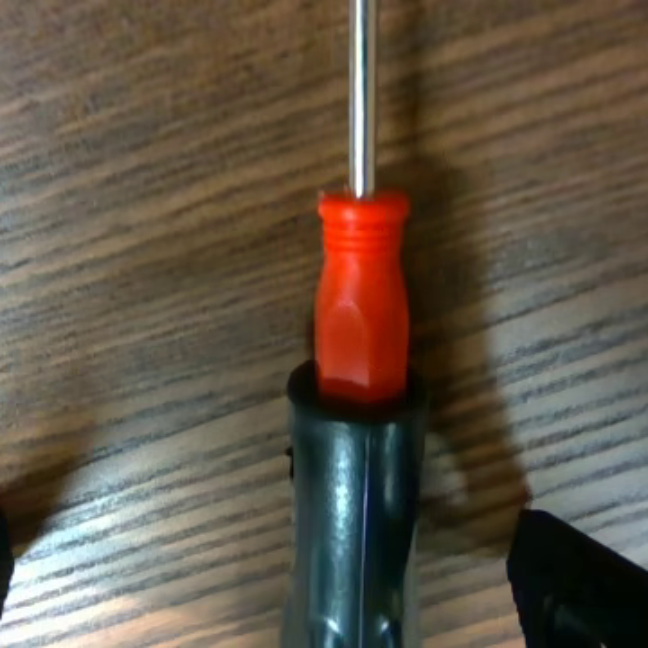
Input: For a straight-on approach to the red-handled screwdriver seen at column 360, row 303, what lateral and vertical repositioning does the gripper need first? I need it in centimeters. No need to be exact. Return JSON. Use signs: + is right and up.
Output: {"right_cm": 1, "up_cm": 5}
